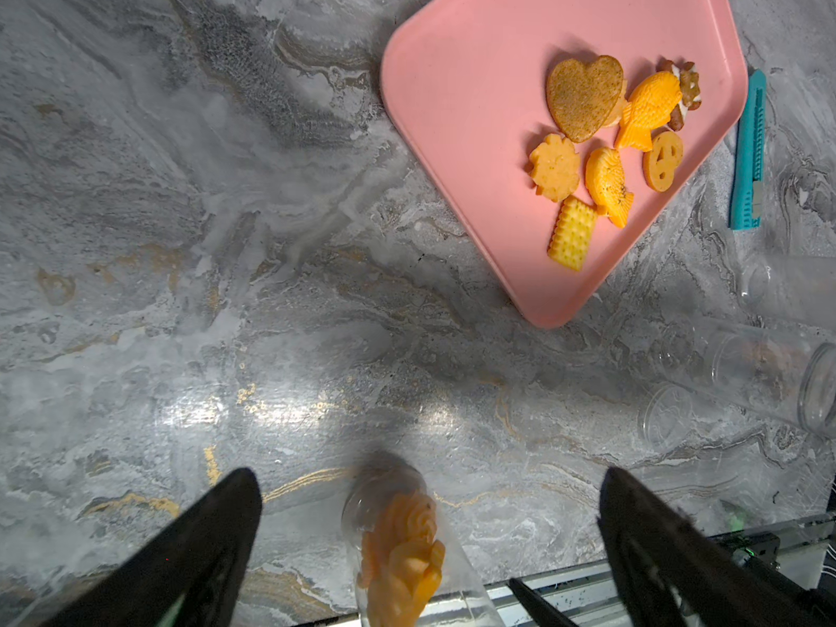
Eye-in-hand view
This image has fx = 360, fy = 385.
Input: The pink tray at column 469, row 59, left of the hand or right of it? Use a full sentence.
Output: To center on the pink tray at column 469, row 59, the arm must translate right.
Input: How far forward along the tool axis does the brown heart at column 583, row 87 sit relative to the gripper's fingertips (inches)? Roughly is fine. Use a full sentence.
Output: Along where the gripper points, the separation between its tips and the brown heart at column 583, row 87 is 8 inches.
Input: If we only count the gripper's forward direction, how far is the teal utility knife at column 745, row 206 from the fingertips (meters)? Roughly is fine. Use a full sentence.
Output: Depth-wise, along the approach, the teal utility knife at column 745, row 206 lies in front of the fingers by 0.29 meters.
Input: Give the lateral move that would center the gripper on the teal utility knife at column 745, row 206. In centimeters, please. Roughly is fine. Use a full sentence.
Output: Measured sideways from the fingers, the position of the teal utility knife at column 745, row 206 is 31 centimeters to the right.
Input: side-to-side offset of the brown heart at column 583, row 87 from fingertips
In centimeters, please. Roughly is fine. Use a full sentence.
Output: The lateral shift required before the jaws line up with the brown heart at column 583, row 87 is 10 centimeters to the right.
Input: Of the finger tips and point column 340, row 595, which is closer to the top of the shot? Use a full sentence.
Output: The finger tips are closer to the top edge than point column 340, row 595.
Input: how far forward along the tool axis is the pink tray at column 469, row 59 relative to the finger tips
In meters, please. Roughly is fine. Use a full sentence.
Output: Moving straight along its axis, the tool tip reaches the level of the pink tray at column 469, row 59 after 0.21 meters.
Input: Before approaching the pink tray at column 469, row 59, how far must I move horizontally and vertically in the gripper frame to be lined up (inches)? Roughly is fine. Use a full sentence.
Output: The alignment correction needed for the pink tray at column 469, row 59 in the end effector's frame is 1 inch to the right and 4 inches up.
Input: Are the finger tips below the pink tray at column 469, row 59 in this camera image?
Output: Yes.
